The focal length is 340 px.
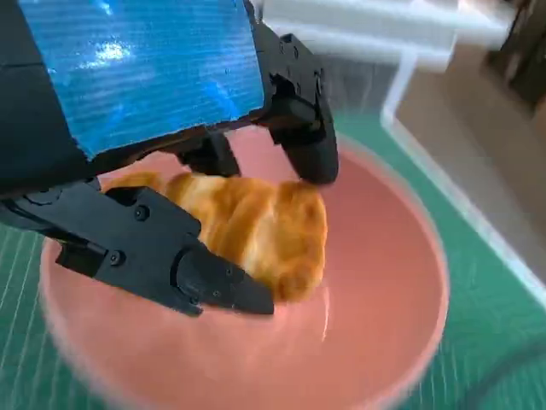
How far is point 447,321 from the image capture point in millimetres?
263

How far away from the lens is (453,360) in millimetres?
239

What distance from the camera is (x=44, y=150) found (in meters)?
0.049

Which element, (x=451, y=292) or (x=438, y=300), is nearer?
(x=438, y=300)

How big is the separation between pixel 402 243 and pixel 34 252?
263mm

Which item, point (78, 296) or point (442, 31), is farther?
point (442, 31)

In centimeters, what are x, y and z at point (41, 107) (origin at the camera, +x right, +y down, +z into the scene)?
(-3.4, -1.5, 4.8)

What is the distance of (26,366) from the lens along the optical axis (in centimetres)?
19.4

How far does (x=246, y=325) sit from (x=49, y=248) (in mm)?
117

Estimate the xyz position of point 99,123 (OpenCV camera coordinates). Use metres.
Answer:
(-0.028, -0.013, 0.053)

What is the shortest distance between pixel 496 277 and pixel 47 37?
36.6 centimetres

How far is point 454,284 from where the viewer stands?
293 millimetres

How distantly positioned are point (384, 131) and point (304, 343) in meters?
0.375

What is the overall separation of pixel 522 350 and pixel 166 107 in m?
0.314

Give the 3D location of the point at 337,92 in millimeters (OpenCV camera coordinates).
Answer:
(213, -372, 1086)

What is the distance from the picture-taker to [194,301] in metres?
0.093

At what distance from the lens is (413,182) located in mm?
404

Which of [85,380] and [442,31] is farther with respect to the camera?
[442,31]

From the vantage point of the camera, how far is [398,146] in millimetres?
464

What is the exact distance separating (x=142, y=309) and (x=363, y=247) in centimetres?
14.1

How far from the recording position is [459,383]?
0.747 ft

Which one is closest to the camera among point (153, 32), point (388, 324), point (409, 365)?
point (153, 32)

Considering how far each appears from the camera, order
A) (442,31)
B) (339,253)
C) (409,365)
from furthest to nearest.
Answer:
(442,31)
(339,253)
(409,365)
